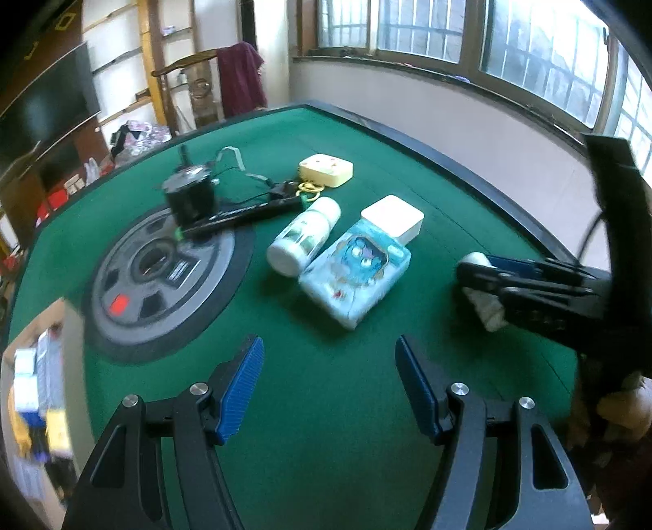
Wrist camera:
Question: For my lab report, what is the width of the yellow box at pixel (326, 171)? Answer in centimeters. Digits only.
Answer: 6.8

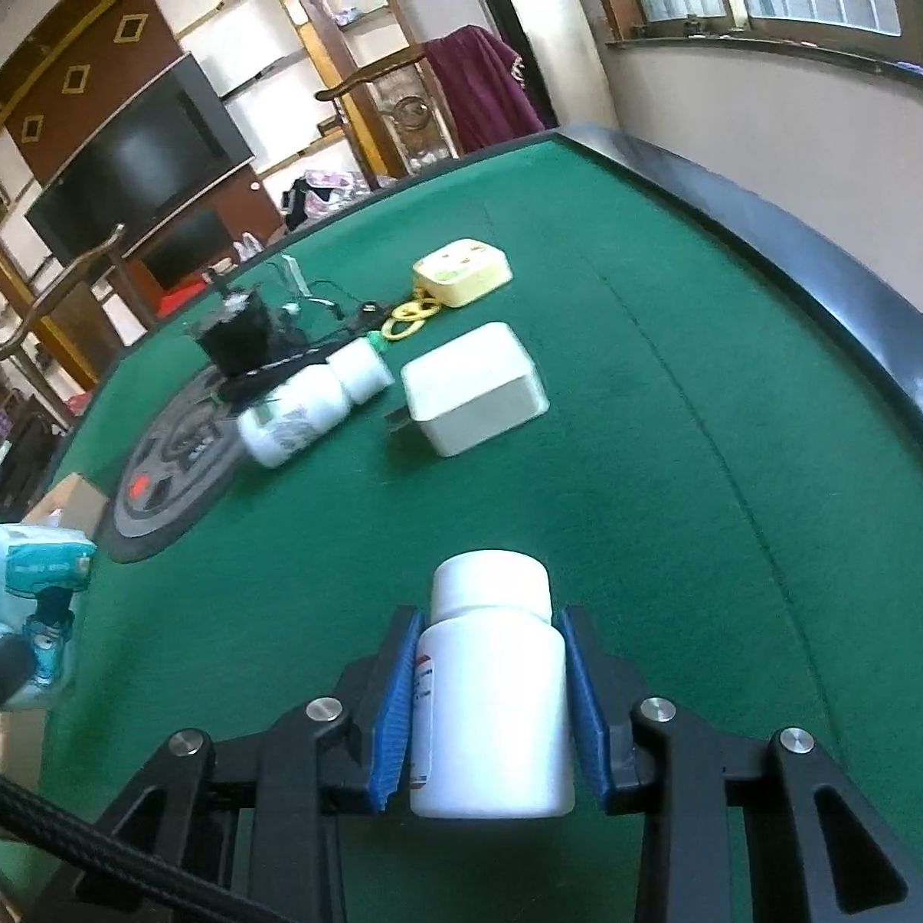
Question: For my lab report, what is the width of the white charger at pixel (474, 399)? Answer in centimeters. Digits only.
Answer: 5.3

